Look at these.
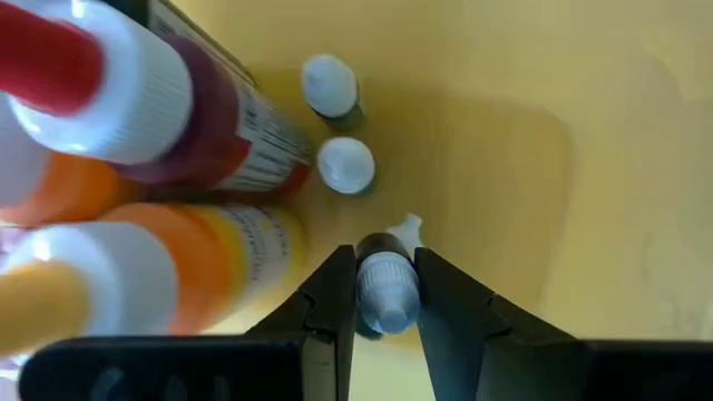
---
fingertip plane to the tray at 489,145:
1.9 inches
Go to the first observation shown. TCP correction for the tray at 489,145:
1.7 inches to the right, 1.1 inches up
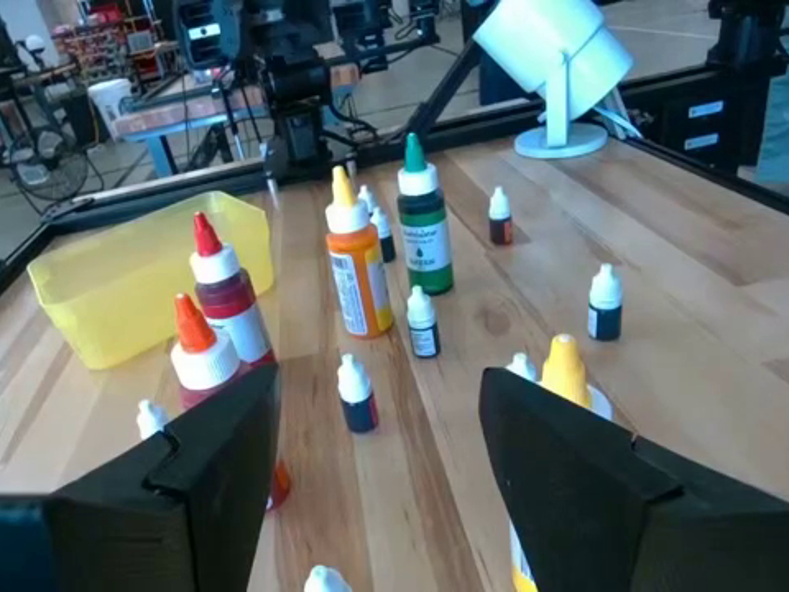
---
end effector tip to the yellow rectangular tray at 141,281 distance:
13.6 inches
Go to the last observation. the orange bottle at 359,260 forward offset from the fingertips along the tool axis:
9.6 inches
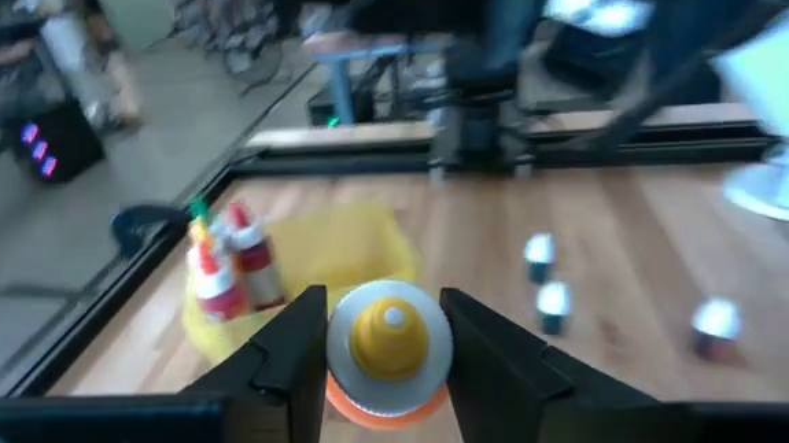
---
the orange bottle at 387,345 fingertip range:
0.9 inches
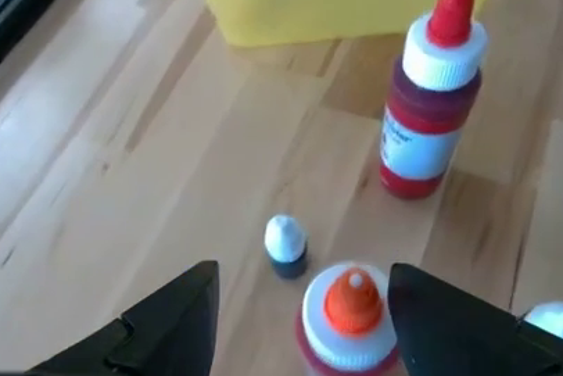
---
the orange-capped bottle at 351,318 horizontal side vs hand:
right
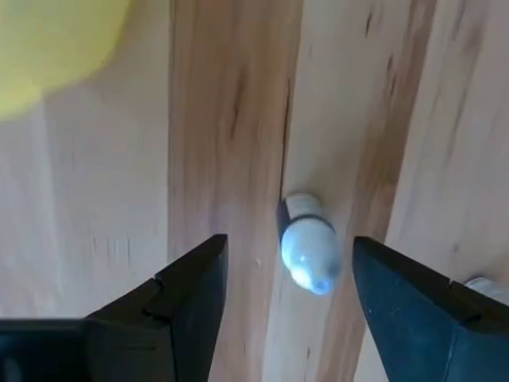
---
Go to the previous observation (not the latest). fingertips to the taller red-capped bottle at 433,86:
2.0 inches to the right, 1.6 inches up, 3.1 inches forward
